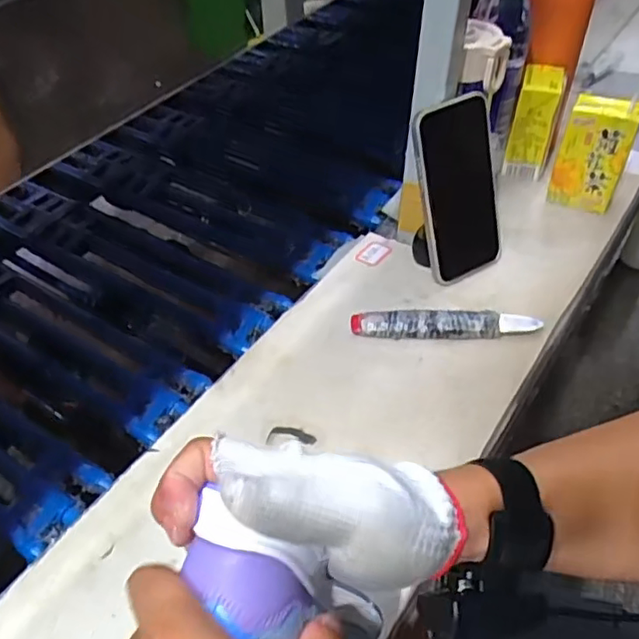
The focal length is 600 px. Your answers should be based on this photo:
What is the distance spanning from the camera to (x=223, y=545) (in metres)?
0.251

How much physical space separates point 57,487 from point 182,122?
65.0 cm

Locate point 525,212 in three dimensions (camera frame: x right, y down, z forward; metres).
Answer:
(0.225, -0.116, 0.690)

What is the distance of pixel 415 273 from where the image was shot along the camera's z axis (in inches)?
24.55

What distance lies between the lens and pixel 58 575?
0.396m

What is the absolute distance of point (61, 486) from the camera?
0.528m

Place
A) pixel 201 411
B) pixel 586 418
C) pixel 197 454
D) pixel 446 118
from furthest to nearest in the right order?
pixel 586 418 → pixel 446 118 → pixel 201 411 → pixel 197 454

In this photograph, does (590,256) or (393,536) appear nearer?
(393,536)

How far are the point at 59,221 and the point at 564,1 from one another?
65.6 centimetres

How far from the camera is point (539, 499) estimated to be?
31.6 centimetres

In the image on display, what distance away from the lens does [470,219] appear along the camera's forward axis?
1.986 ft

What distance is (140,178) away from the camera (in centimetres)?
87.7

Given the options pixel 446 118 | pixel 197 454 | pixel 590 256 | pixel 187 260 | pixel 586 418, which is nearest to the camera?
pixel 197 454

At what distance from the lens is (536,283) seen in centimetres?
61.1

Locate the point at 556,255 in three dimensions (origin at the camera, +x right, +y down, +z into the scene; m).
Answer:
(0.238, -0.064, 0.631)

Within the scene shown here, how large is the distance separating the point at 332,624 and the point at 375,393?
0.857 ft

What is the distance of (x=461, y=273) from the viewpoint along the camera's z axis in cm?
61.0

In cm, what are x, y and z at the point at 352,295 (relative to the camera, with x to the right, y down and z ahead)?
(3.2, -2.2, 59.0)

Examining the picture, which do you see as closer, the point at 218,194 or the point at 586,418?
the point at 218,194

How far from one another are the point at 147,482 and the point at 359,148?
0.649 m

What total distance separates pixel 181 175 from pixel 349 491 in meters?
0.648

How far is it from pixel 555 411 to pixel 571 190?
30.94 inches

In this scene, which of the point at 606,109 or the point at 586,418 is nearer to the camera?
the point at 606,109
